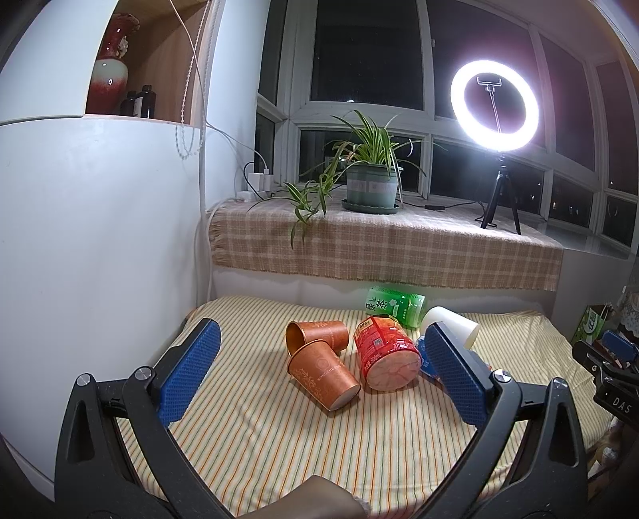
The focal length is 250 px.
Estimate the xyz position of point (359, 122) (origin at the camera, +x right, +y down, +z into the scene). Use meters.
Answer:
(0.189, -0.629, 1.064)

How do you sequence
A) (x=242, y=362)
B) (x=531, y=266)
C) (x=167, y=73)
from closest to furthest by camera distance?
(x=242, y=362)
(x=167, y=73)
(x=531, y=266)

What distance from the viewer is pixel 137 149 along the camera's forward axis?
0.295 m

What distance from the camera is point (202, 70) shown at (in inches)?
15.77

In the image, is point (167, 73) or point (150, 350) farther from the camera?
point (167, 73)

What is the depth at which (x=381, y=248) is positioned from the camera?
0.495m

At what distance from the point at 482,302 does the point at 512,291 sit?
99 mm

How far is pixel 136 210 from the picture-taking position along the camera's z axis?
32.2 centimetres

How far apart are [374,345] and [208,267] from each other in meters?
0.429

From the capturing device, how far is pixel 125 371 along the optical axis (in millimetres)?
281

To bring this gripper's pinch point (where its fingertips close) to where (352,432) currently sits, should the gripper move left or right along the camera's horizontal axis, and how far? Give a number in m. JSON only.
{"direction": "right", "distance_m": 0.039}

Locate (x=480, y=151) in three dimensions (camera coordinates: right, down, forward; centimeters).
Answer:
(86.7, -54.8, 104.8)

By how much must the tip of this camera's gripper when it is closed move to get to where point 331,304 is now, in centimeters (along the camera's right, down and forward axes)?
(2.6, 8.2, 42.0)

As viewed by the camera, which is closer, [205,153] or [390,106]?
[205,153]

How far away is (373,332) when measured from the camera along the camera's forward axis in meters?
0.329

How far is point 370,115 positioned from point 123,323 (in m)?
1.222

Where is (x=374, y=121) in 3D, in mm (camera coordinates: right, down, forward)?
(263, -632, 1054)

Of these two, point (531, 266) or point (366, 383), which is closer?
point (366, 383)

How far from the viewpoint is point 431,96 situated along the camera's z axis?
3.177ft

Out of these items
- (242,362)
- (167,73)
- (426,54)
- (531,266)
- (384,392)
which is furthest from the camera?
(426,54)

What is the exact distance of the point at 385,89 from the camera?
1.012 meters

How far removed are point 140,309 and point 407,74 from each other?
4.640 feet

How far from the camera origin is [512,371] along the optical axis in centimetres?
29.8

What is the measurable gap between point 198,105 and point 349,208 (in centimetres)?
43.7

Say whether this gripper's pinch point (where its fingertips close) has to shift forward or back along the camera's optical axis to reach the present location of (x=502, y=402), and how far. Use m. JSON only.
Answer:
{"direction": "back", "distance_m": 0.082}

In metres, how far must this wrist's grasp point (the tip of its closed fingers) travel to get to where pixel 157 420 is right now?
0.098

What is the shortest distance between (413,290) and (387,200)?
22.1 cm
